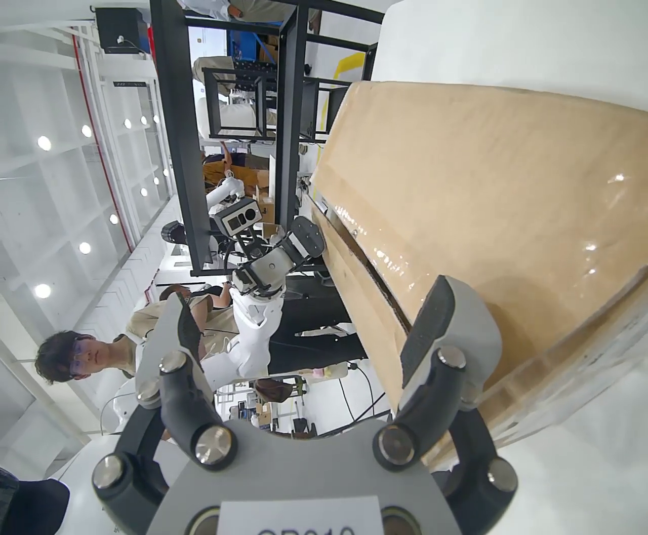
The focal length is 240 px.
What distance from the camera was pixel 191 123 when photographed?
2.462 feet

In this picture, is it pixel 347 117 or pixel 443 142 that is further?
pixel 347 117

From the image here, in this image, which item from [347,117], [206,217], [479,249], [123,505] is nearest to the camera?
[123,505]

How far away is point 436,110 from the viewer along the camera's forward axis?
0.504 ft

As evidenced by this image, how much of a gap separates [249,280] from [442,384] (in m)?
0.317

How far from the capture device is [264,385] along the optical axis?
1255mm

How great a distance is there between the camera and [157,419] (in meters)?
0.073

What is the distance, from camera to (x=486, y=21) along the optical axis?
0.877 ft

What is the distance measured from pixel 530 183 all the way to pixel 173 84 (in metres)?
0.797

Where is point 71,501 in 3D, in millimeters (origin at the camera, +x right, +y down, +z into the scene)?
(-387, 367, 331)

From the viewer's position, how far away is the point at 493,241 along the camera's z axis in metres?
0.116

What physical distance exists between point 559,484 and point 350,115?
17.46 inches

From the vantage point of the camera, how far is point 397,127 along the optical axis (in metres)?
0.185

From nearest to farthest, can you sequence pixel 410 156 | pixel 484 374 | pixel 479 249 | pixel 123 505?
pixel 123 505
pixel 484 374
pixel 479 249
pixel 410 156

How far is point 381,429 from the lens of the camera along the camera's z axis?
6.0 centimetres

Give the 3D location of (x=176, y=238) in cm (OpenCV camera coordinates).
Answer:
(-93.2, -18.2, 158.3)

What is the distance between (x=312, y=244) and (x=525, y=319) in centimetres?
26.3

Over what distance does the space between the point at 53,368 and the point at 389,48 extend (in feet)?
4.435

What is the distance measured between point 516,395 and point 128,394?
2.278 feet

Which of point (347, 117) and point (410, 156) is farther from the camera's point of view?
point (347, 117)

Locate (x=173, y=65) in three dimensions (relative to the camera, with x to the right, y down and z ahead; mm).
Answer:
(-370, -517, 582)

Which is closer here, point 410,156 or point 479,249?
point 479,249

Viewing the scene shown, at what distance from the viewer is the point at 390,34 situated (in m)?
0.441
